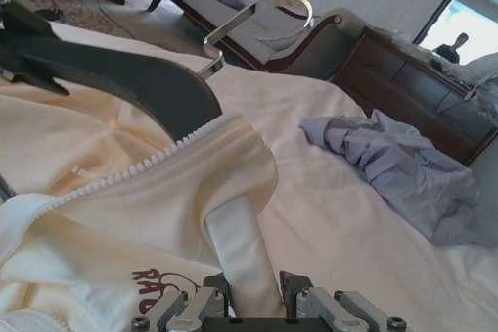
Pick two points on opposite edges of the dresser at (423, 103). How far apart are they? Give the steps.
Actual size ≈ 112.5 cm
Endpoints: (347, 58), (488, 143)
Size in the image = sqrt((488 - 347)^2 + (143 - 58)^2) = 165 px
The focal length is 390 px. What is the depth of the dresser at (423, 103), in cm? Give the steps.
Distance from the camera = focal length * actual size / size in the image = 390 * 112.5 / 165 = 265.9 cm
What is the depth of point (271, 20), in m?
3.57
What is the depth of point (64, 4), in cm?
264.1
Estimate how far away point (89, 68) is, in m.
0.25
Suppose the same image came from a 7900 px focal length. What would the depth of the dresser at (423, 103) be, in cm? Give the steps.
Distance from the camera = focal length * actual size / size in the image = 7900 * 112.5 / 165 = 5386.4 cm
